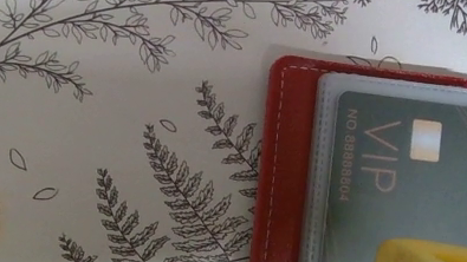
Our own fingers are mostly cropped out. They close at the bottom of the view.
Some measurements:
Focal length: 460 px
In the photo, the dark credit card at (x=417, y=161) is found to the right of the gripper.
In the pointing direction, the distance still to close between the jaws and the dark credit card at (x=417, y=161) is 3.5 cm.
